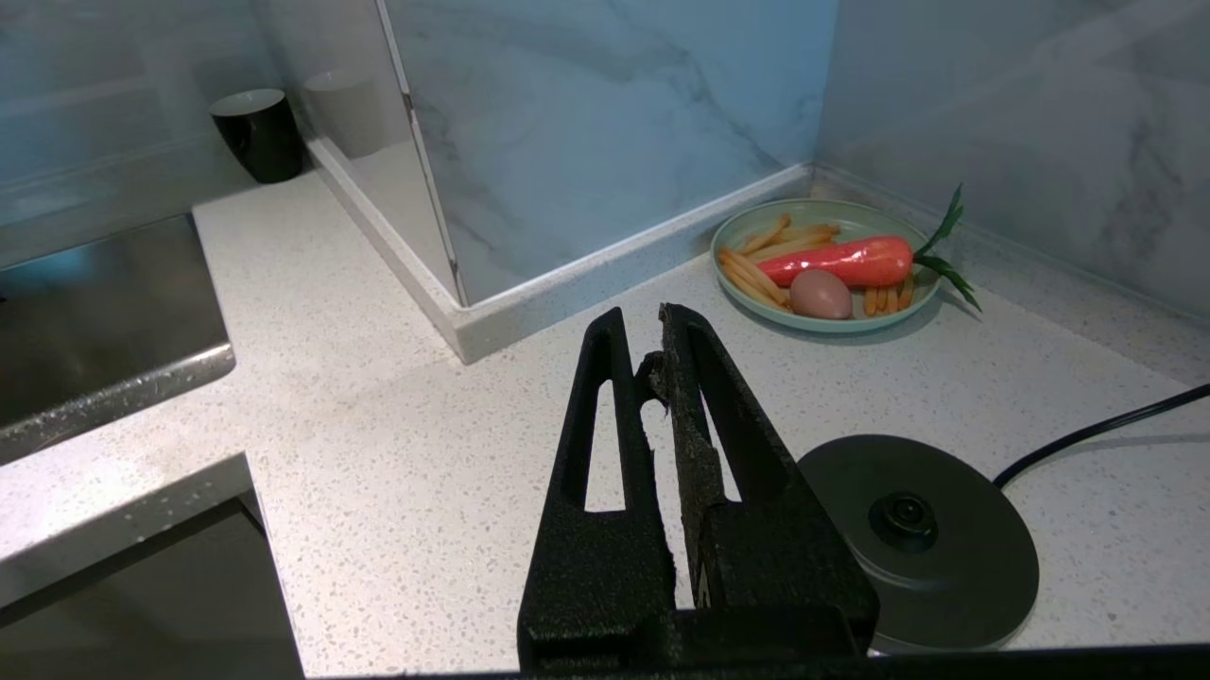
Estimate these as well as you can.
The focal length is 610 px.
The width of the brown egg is 4.8 centimeters.
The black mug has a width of 8.8 centimeters.
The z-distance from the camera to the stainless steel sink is 79.3 centimeters.
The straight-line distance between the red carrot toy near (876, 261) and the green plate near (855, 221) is 11.1 centimeters.
